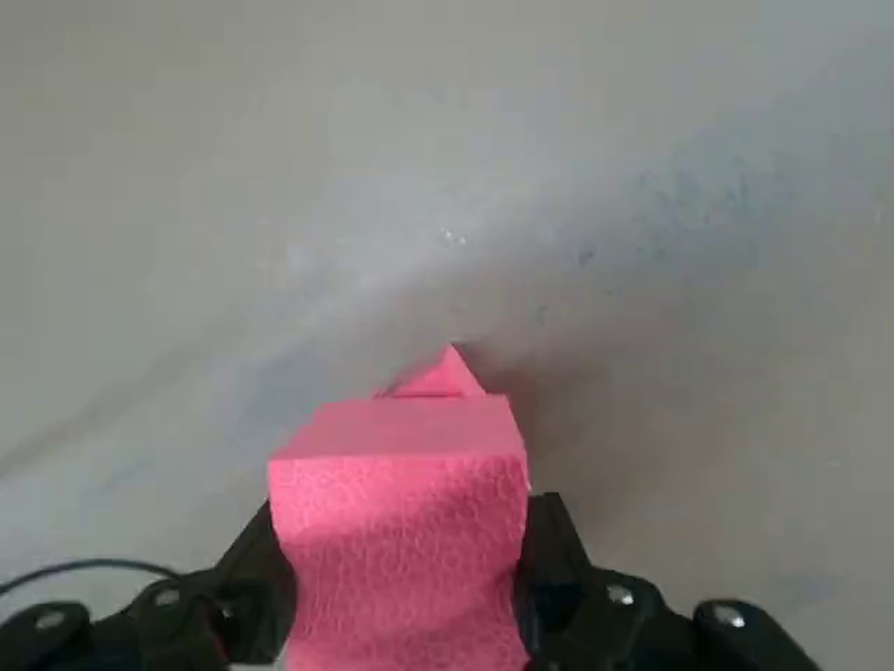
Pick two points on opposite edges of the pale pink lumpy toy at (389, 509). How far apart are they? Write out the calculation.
True span ≈ 5.4 cm
Opposite edges: (273, 509), (525, 509)
Span in the image = 525 - 273 = 252 px
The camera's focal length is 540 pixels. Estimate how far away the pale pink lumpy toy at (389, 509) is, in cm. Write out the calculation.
Distance from the camera = focal length × true span / span in the image = 540 × 5.4 / 252 = 11.6 cm
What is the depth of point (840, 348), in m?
0.245
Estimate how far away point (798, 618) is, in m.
0.259
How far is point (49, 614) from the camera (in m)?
0.088
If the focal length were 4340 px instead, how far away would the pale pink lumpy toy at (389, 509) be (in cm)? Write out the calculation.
Distance from the camera = focal length × true span / span in the image = 4340 × 5.4 / 252 = 93.0 cm
